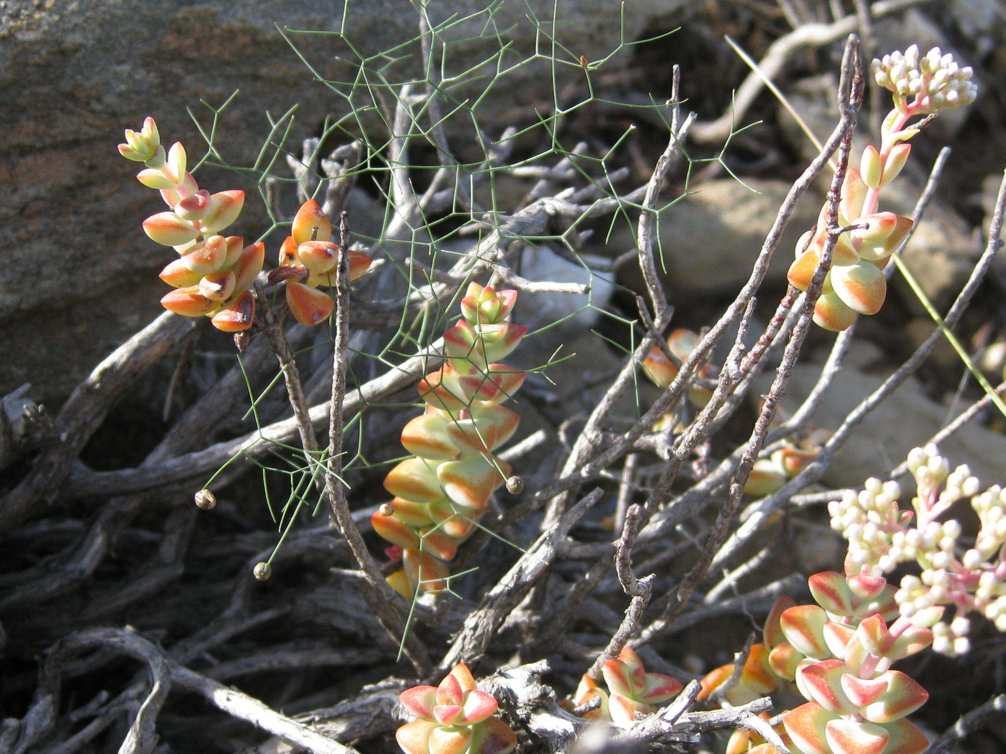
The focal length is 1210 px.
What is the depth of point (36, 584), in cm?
38.3
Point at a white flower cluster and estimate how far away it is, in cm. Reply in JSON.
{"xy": [926, 79], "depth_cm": 29.2}
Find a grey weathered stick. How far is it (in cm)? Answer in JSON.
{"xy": [789, 358], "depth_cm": 29.3}
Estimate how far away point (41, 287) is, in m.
0.42
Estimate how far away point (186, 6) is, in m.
0.42
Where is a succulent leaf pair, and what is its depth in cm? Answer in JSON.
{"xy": [313, 264], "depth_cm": 30.4}
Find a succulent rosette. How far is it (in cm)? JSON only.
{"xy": [453, 443], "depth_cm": 34.6}
